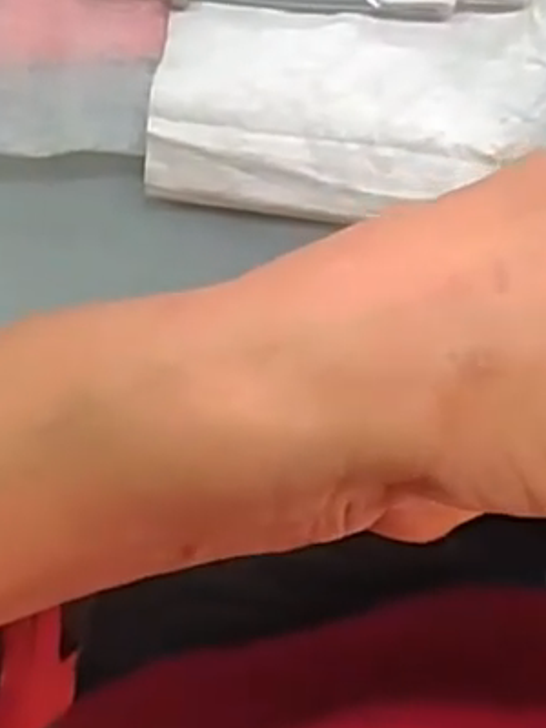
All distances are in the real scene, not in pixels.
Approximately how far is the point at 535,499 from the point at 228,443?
0.145 ft

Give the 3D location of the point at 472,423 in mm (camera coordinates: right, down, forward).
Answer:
(26, 8, 146)

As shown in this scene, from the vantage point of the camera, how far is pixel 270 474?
0.494 ft

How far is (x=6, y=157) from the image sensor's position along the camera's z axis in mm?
298

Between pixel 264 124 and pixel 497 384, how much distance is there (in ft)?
0.531

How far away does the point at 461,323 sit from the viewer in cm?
14.5

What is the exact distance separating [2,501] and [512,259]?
8.0 cm

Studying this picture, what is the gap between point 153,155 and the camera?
293 millimetres

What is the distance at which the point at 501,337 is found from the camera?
145mm

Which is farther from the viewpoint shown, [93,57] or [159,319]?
[93,57]

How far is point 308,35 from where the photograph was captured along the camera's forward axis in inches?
11.69

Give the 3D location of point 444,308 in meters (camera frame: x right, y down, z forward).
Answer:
(0.023, -0.008, 0.145)

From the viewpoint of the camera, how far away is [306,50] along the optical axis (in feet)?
0.965

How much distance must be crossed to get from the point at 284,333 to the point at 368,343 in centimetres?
1.2

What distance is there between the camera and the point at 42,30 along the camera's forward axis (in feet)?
0.999

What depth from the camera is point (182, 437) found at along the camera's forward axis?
0.149 metres

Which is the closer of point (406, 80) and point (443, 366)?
point (443, 366)

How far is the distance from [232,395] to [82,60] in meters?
0.187

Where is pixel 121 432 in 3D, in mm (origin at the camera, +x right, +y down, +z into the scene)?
(-21, 9, 150)

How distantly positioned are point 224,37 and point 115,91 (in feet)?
0.115
